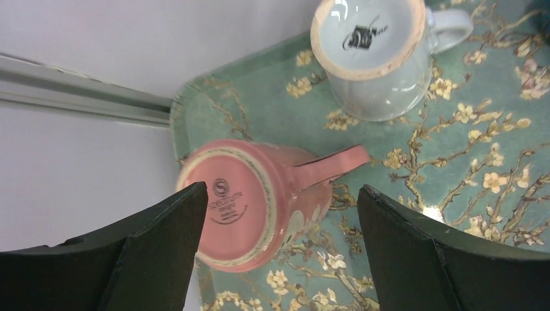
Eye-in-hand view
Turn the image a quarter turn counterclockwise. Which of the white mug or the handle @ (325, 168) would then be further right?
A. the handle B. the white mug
A. the handle
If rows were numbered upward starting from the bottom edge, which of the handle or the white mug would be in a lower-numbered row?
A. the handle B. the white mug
A. the handle
